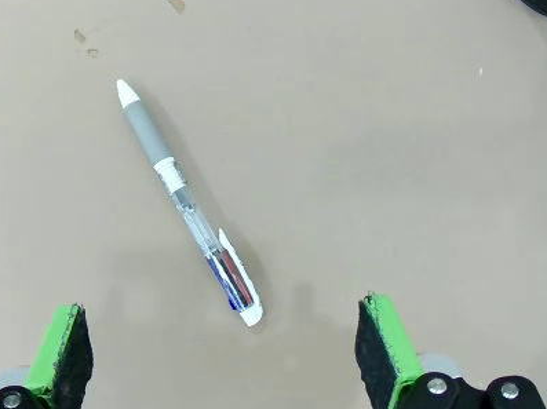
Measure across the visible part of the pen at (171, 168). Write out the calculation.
True span: about 13.9 cm
Edges: (121, 80), (257, 321)
Span in pixels = sqrt((257 - 121)^2 + (321 - 80)^2) = 277 px
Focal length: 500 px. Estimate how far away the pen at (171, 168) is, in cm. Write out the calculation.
Depth = focal length * true span / span in pixels = 500 * 13.9 / 277 = 25.1 cm
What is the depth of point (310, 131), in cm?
24.4
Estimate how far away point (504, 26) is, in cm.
23.5
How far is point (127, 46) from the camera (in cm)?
26.3
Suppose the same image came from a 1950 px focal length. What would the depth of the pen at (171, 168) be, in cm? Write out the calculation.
Depth = focal length * true span / span in pixels = 1950 * 13.9 / 277 = 97.9 cm
